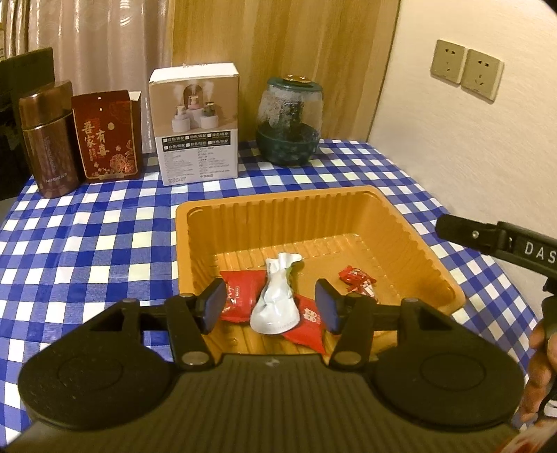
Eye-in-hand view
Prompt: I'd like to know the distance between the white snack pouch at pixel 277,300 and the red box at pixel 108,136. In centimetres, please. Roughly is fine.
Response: 36 cm

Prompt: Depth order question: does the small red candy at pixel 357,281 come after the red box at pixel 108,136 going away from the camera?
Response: nope

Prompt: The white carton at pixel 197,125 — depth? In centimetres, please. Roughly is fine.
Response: 37 cm

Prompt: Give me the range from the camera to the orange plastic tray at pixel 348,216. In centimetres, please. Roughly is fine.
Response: 35 cm

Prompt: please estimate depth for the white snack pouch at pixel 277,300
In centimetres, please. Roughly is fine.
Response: 24 cm

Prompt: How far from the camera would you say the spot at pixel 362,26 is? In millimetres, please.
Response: 445 mm

